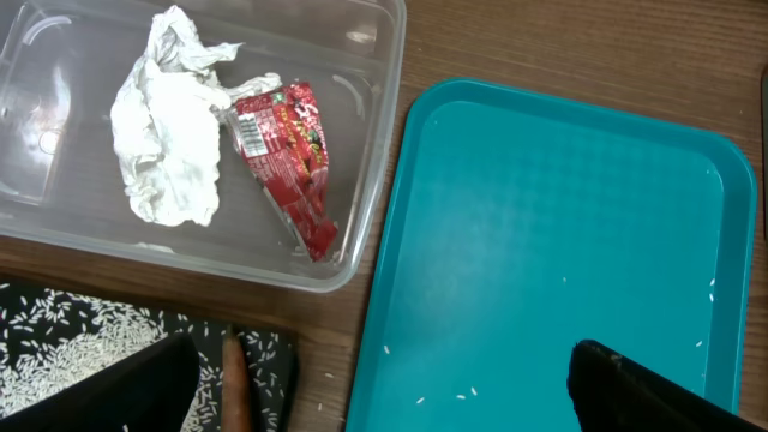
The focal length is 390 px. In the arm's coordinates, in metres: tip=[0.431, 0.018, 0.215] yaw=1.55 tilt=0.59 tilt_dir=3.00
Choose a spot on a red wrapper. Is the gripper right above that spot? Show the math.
Red wrapper: pixel (276, 126)
Where the gripper would land: (360, 293)
Error right in the image: about -0.067 m
Error up in the image: about 0.126 m
Image right, in the arm's axes = (cos(yaw), sin(yaw)) = (cos(1.55), sin(1.55)) = (0.021, 1.000)
Image up, in the arm's axes = (-sin(yaw), cos(yaw)) = (-1.000, 0.021)
Move = error right * image right + error up * image up = -0.067 * (0.021, 1.000) + 0.126 * (-1.000, 0.021) = (-0.127, -0.064) m
Target = tip + move = (0.431, 0.018) + (-0.127, -0.064) = (0.304, -0.046) m
Distance to move = sqrt((-0.127)^2 + (-0.064)^2) = 0.142 m
Lined up (within 0.02 m)? 0.142 >= 0.02, so no
